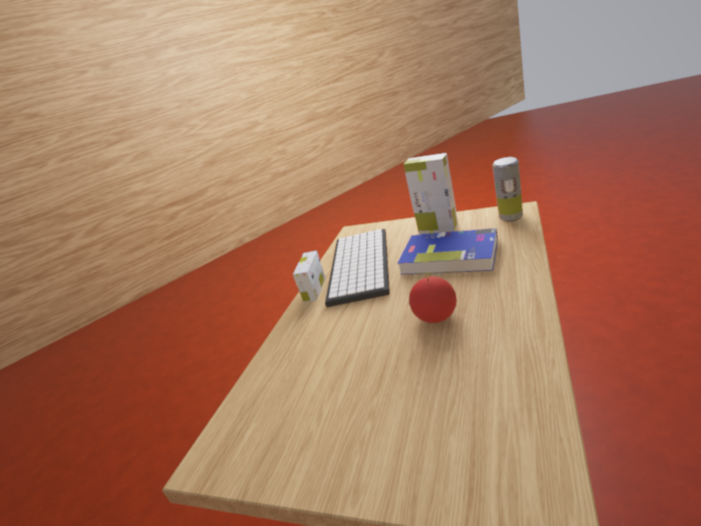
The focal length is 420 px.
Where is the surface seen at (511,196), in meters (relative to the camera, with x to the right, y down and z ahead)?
(0.351, -0.145, 0.919)

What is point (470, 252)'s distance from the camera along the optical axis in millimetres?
822

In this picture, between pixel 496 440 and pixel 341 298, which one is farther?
pixel 341 298

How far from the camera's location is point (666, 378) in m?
1.305

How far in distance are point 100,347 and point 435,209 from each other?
236.2 centimetres

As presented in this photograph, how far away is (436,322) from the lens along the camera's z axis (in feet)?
2.247

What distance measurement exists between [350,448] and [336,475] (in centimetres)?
3.9

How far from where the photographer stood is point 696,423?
3.797 ft

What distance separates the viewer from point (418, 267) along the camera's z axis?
2.797 ft

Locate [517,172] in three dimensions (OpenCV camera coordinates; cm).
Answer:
(35.7, -19.4, 90.0)

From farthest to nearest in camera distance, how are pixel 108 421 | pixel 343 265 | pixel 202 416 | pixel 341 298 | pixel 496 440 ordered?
pixel 108 421
pixel 202 416
pixel 343 265
pixel 341 298
pixel 496 440

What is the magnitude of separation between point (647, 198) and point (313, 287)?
2.271m

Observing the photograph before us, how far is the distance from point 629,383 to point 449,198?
921mm

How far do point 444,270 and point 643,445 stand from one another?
83.7cm

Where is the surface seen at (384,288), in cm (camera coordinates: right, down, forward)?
(6.5, 5.0, 81.6)

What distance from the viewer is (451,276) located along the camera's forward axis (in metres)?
0.816

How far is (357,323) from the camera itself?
30.11 inches

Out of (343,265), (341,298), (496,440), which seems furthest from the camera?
(343,265)

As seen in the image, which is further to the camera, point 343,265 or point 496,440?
point 343,265

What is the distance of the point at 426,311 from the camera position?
26.35 inches

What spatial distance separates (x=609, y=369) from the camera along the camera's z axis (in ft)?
4.563

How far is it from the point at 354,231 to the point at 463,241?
357mm
